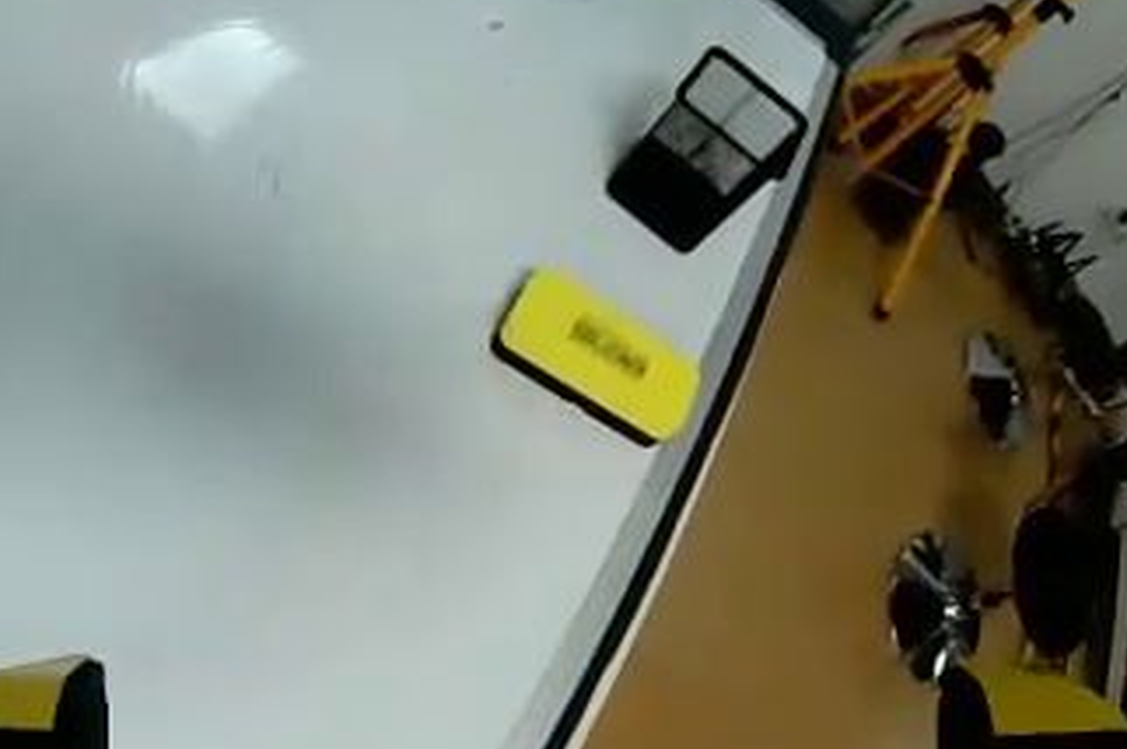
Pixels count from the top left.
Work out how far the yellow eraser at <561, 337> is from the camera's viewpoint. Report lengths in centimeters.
38.0 centimeters
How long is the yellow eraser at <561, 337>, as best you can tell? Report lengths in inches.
4.4 inches
